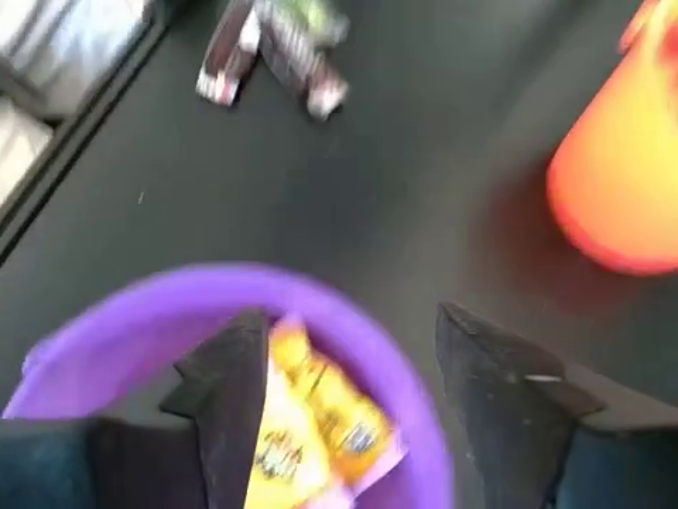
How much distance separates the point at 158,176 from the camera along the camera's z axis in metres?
0.292

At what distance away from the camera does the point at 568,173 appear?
29.6 cm

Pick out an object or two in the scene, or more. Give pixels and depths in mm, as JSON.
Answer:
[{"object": "candy", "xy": [308, 416], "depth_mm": 173}]

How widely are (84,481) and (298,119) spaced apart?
0.993ft

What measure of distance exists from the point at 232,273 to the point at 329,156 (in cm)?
16.7

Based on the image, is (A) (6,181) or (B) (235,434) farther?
(A) (6,181)

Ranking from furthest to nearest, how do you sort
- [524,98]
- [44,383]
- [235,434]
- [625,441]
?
[524,98] → [44,383] → [235,434] → [625,441]

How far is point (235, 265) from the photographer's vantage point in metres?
0.280

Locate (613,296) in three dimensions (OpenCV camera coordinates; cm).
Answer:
(17.1, 2.6, 29.9)

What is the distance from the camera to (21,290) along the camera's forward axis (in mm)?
260

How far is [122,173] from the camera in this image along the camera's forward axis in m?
0.290

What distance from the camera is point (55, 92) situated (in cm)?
52.3

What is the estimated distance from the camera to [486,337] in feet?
0.285

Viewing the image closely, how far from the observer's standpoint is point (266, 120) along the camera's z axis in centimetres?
31.2

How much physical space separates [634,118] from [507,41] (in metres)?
0.164

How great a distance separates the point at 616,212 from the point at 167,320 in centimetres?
24.4

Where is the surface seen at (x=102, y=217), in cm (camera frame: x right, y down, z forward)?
(-15.0, -2.4, 28.0)

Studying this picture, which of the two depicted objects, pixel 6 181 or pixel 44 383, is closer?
pixel 44 383
